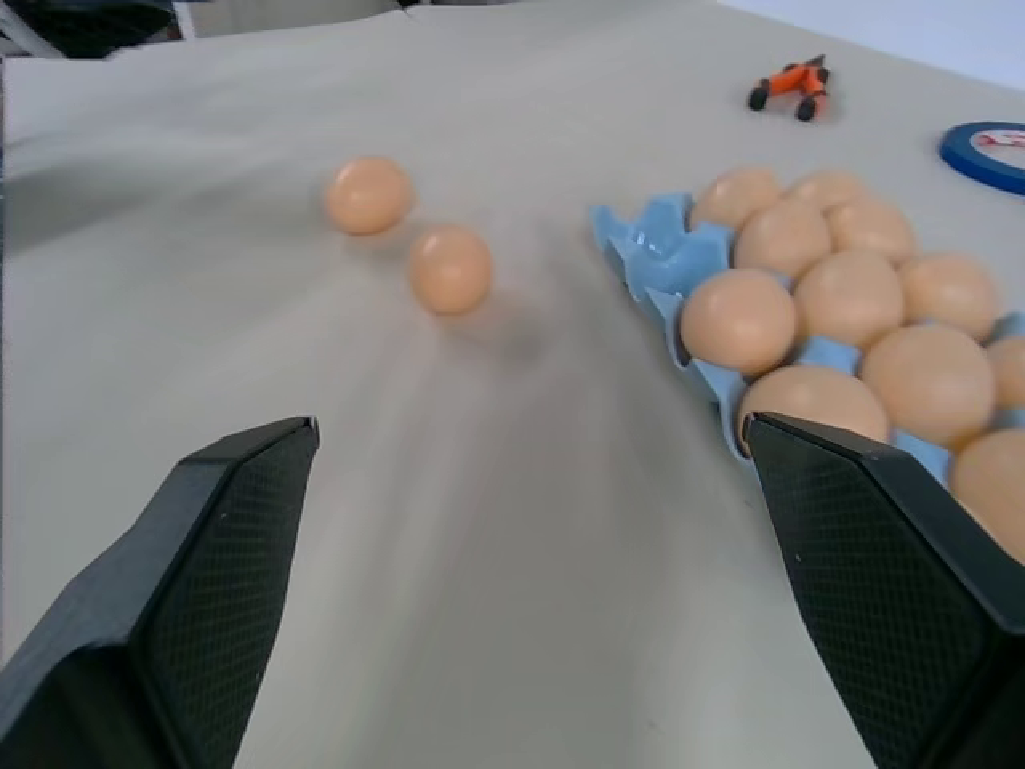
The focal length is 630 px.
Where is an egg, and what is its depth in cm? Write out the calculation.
Location: (931, 375)
Edges: (899, 330), (972, 436)
Size in pixels = √((972 − 899)² + (436 − 330)²) = 129 px
Real size ≈ 4.2 cm
Distance = focal length × real size ÷ size in pixels = 630 × 4.2 ÷ 129 = 20.5 cm
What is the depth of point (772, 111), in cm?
51.3
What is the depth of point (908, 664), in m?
0.06
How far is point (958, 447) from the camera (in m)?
0.20
